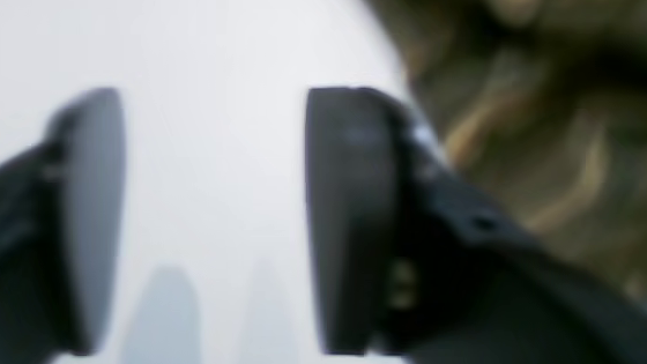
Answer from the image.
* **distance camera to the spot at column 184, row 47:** 22.1 centimeters.
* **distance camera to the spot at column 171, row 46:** 21.9 centimeters.
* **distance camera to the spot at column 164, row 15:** 22.0 centimeters.
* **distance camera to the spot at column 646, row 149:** 23.6 centimeters.
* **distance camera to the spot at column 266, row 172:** 22.1 centimeters.
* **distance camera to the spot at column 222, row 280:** 21.1 centimeters.
